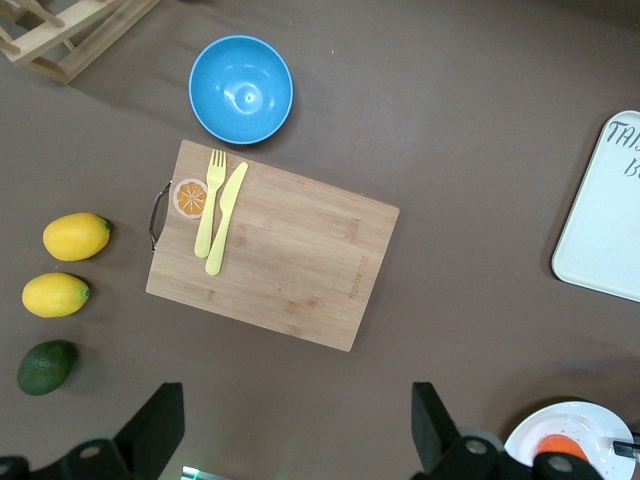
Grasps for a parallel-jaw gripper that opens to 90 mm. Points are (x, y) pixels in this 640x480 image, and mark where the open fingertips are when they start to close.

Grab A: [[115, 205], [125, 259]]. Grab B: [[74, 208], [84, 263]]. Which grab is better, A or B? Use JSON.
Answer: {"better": "B", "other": "misses"}

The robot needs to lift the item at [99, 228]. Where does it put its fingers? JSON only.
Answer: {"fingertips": [[70, 207], [90, 263]]}

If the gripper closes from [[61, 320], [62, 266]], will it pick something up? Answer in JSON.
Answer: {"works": true}

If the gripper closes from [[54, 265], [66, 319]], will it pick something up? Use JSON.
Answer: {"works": true}

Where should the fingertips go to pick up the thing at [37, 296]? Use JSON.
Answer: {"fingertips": [[44, 266], [74, 318]]}

